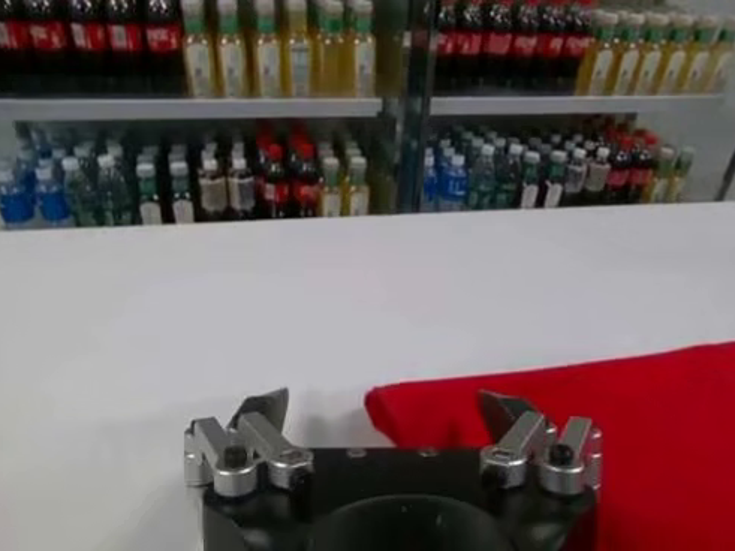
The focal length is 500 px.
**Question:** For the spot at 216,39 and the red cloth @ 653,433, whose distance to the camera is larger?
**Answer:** The spot at 216,39

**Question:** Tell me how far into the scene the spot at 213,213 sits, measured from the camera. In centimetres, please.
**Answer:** 118.3 centimetres

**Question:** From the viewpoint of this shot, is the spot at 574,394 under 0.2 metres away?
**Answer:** Nope

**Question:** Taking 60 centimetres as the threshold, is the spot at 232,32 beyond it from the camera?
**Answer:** Yep

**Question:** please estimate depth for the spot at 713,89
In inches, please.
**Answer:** 54.3 inches

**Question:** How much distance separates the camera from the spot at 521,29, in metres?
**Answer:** 1.185 metres

